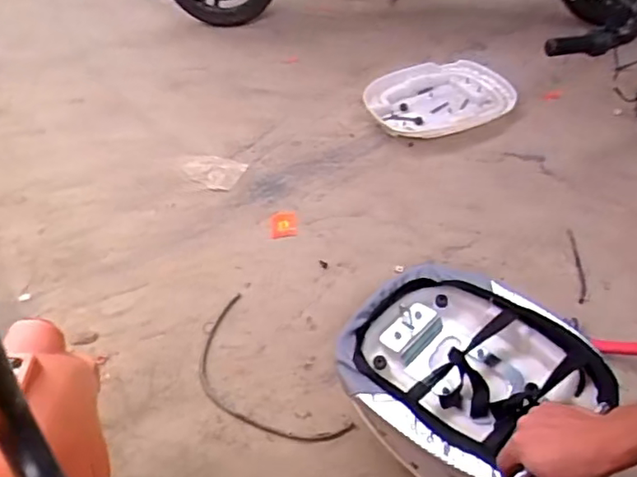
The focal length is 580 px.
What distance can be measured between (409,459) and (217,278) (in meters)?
0.484

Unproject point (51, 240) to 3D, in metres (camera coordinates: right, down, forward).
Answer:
(-0.543, 0.004, 1.186)

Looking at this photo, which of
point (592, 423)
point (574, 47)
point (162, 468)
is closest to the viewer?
point (592, 423)

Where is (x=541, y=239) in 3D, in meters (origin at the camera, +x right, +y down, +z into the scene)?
(0.435, 0.002, 1.135)

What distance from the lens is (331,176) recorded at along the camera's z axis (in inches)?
51.50

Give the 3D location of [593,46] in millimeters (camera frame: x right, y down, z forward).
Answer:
(577, -403, 1221)

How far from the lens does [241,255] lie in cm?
113.9

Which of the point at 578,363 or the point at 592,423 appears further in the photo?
the point at 578,363

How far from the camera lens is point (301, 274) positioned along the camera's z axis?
110.5 centimetres

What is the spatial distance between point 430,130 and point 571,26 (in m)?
0.732

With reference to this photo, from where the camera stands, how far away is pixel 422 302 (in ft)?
2.930

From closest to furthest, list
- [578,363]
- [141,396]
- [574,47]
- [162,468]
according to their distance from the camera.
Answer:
[578,363], [162,468], [141,396], [574,47]

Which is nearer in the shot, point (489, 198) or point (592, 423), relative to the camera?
point (592, 423)

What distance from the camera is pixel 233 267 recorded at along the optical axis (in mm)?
1116

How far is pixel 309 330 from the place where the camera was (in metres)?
1.006

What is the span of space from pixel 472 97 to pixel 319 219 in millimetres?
559

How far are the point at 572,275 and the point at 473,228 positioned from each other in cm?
20.4

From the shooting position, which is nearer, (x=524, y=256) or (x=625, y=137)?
(x=524, y=256)

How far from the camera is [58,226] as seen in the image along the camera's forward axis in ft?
3.976

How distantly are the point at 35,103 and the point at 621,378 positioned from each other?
1.489 m

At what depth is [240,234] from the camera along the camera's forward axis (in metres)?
1.174

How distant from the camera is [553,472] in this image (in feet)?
1.741

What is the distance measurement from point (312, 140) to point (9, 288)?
72.2 cm
